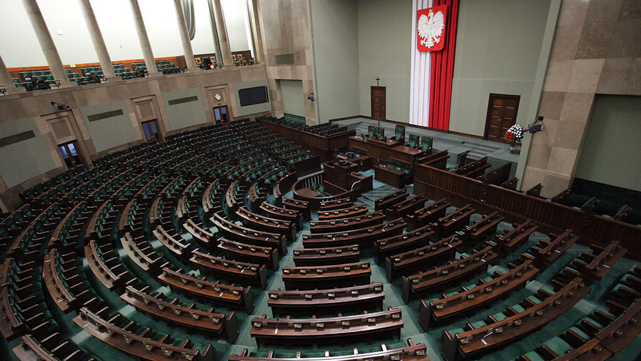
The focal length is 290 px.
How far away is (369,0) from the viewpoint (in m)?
14.5

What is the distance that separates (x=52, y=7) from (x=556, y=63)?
22071 mm

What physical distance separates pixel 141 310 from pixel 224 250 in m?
1.66

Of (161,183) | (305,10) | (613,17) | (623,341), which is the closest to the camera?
(623,341)

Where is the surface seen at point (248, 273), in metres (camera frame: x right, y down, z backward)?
(-1.23, 1.58, -4.88)

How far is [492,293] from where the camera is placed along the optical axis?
4082 mm

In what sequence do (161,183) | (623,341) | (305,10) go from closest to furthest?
(623,341)
(161,183)
(305,10)

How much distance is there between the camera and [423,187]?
873 cm

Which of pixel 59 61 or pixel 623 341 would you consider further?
pixel 59 61

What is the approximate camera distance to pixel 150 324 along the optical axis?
4.59m

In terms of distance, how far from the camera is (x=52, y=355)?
11.5 feet

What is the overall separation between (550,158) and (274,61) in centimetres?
1505

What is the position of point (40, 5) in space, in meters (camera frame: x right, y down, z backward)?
(-14.28, -8.96, -14.57)

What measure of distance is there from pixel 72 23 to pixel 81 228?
1546 cm

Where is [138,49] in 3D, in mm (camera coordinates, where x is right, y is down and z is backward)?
(-11627, -8358, -18188)

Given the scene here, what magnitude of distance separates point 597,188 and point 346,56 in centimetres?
1251

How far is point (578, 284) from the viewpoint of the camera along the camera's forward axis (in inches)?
161

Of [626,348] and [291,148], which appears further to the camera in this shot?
[291,148]

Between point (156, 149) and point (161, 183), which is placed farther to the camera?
point (156, 149)

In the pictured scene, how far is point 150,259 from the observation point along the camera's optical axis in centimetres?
534

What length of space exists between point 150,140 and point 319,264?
531 inches

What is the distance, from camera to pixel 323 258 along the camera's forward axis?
5172 mm

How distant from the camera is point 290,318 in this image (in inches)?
172
